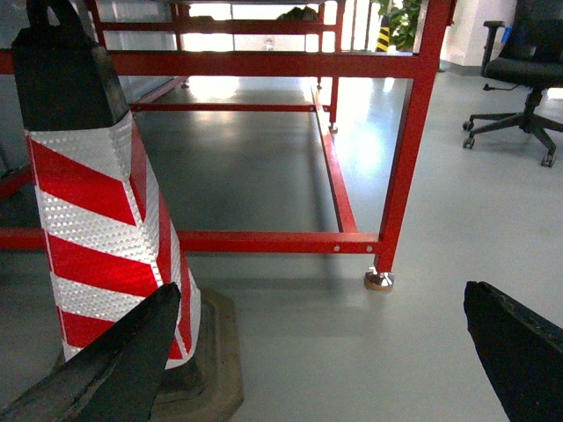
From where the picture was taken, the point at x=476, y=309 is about 4 in away.
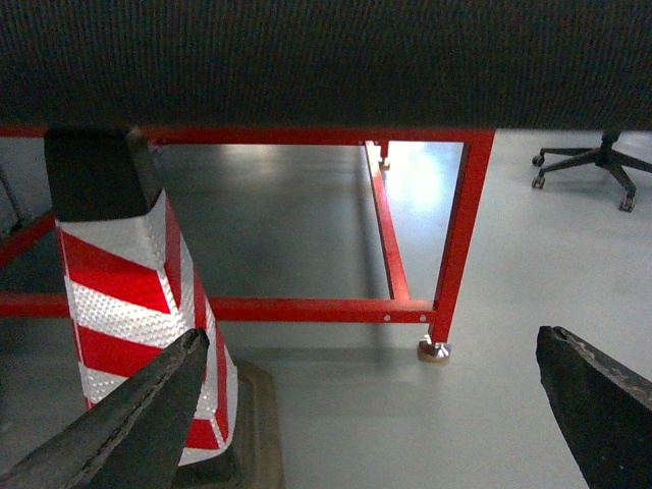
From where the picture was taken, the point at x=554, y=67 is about 4 in away.
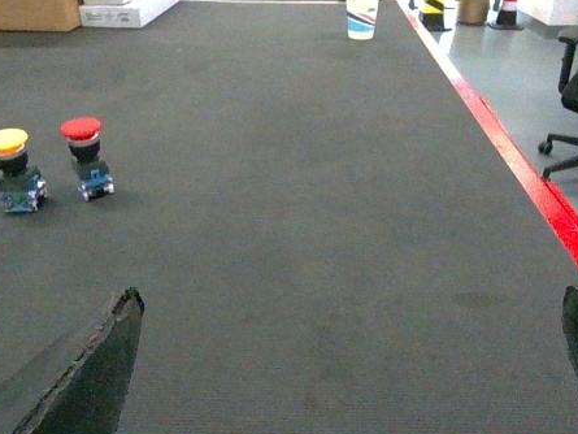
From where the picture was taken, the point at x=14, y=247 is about 19 in away.
